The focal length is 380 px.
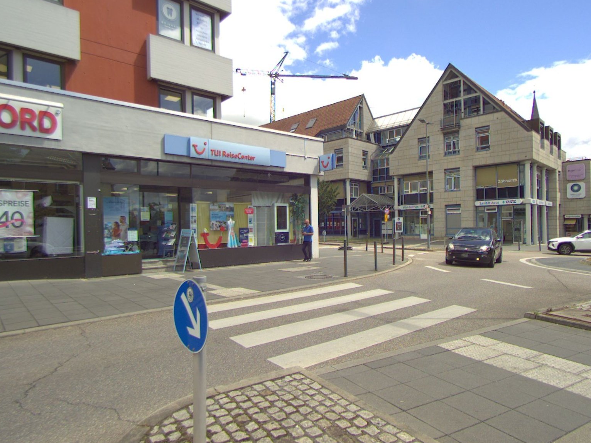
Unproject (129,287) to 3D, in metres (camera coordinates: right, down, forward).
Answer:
(-3.87, 1.48, 8.87)

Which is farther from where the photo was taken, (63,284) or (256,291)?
(63,284)

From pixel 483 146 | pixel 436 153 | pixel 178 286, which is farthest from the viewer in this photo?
pixel 436 153

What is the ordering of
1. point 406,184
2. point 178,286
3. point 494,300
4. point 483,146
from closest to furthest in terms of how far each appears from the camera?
point 494,300
point 178,286
point 483,146
point 406,184

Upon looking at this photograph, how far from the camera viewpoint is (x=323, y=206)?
130 ft

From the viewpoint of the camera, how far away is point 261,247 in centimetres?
1484

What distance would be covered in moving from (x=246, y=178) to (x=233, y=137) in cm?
198

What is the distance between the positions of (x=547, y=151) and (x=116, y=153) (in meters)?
40.8

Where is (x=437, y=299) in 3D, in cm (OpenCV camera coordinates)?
(283, 149, 756)

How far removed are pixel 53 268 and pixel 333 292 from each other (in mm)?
7657

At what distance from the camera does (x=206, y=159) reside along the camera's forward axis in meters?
13.1

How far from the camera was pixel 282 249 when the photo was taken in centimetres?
1555

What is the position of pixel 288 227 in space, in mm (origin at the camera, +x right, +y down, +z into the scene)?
(-323, 254, 17018)

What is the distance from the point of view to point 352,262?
1394 centimetres

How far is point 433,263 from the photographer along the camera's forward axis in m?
14.0

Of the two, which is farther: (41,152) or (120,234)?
(120,234)

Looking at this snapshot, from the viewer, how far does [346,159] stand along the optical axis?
42.4m

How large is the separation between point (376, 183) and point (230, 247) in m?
33.6

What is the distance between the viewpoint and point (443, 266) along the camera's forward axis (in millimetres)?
13229

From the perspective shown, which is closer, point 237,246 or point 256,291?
point 256,291

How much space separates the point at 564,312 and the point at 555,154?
140 feet

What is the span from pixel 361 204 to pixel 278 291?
36.7 meters

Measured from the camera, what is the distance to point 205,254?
1327 cm
